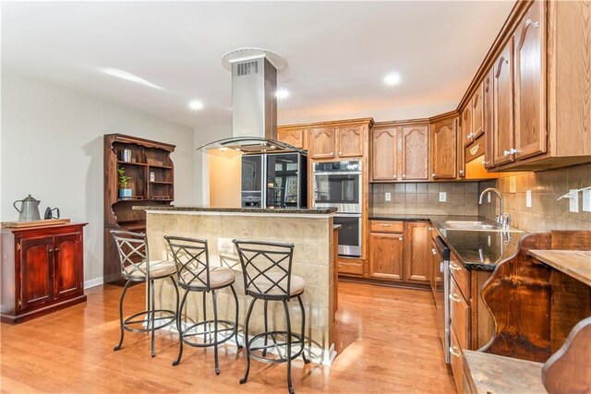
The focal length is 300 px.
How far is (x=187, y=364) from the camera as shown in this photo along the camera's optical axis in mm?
2178

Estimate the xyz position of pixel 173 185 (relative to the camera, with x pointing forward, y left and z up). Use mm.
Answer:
(5105, 2073, 188)

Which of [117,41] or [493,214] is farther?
[493,214]

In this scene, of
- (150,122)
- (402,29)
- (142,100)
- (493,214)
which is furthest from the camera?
(150,122)

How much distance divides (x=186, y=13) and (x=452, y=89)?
3.13 metres

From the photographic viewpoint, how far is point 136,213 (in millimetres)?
4617

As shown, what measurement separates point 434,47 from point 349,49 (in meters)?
0.74

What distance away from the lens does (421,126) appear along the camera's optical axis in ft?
13.4

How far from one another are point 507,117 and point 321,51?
1603mm

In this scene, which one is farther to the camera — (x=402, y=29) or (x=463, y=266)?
(x=402, y=29)

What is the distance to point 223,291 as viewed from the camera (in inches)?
102

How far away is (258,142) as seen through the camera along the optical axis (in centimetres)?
284

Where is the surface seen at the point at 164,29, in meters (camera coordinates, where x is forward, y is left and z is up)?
(2.36, 1.02, 1.32)

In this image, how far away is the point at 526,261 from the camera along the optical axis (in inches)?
49.0

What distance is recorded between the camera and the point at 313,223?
2248 millimetres

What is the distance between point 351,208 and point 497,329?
284 cm

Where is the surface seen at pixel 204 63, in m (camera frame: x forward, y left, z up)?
(2.97, 0.90, 1.32)

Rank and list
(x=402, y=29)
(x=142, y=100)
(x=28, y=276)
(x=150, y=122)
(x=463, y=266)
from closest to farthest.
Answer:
(x=463, y=266)
(x=402, y=29)
(x=28, y=276)
(x=142, y=100)
(x=150, y=122)

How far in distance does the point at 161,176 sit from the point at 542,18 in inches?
198

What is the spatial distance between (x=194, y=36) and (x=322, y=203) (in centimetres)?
258

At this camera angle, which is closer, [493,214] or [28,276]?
[28,276]

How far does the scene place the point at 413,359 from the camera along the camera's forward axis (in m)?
2.24

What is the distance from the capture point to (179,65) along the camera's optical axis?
9.92 ft
